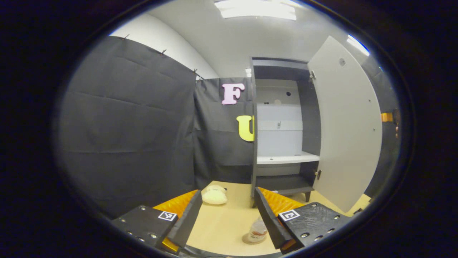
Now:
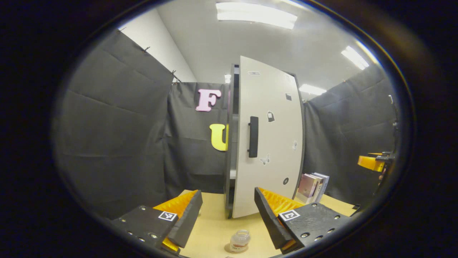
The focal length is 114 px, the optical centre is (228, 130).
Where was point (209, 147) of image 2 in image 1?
[237, 138]
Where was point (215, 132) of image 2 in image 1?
[242, 123]
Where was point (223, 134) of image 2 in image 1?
[249, 125]
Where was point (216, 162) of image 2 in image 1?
[244, 152]
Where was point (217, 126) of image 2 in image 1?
[243, 118]
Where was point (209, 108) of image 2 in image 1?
[234, 101]
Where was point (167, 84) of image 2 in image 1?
[191, 81]
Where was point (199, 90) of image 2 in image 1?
[223, 85]
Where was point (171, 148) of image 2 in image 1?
[201, 142]
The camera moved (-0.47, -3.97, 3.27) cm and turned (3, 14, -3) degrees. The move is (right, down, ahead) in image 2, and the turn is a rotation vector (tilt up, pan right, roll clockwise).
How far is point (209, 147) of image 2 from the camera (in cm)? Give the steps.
Same point in image 1: (237, 138)
Lens distortion: small
With the camera's turn undone = (237, 138) rotated by (-3, -14, 3) degrees = (208, 144)
Shift in y = 144 - 147 = -3 px, too small to triangulate
Estimated depth: about 127.9 cm
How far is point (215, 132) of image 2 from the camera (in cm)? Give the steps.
Same point in image 1: (242, 123)
Lens distortion: small
With the camera's turn undone = (242, 123) rotated by (-3, -14, 3) degrees = (214, 129)
Shift in y = 129 - 132 = -3 px, too small to triangulate
Estimated depth: about 132.8 cm
